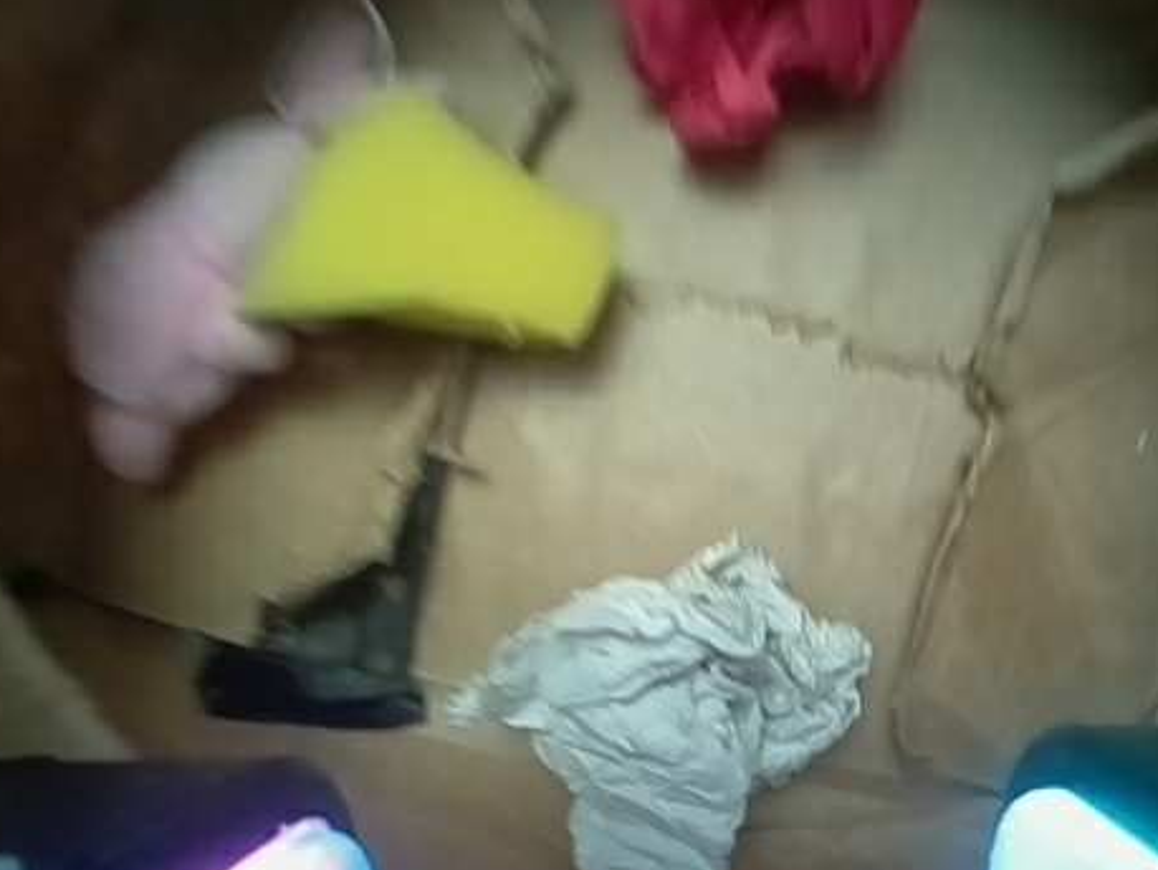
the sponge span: 0.054 m.
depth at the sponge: 0.132 m.
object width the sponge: 0.035 m.
